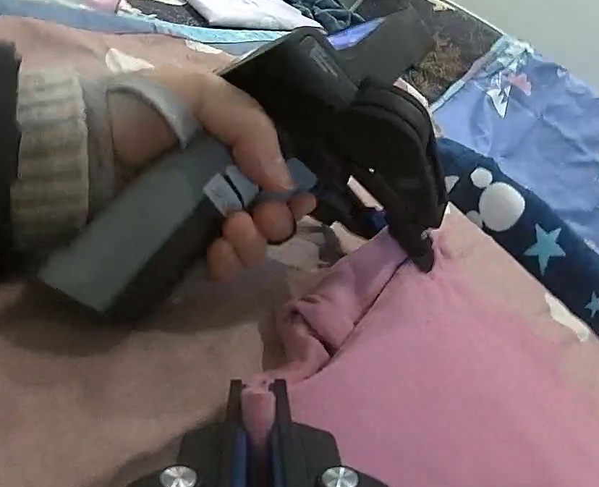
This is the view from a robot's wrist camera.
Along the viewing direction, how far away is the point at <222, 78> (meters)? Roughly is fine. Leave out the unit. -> 0.15
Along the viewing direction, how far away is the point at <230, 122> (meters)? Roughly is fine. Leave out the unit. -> 0.15
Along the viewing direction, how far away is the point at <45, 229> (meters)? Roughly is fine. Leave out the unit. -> 0.14
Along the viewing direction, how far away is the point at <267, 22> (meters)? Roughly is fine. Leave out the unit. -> 0.79
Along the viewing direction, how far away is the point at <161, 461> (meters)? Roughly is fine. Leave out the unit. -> 0.12
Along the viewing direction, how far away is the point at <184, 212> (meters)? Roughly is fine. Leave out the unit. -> 0.15
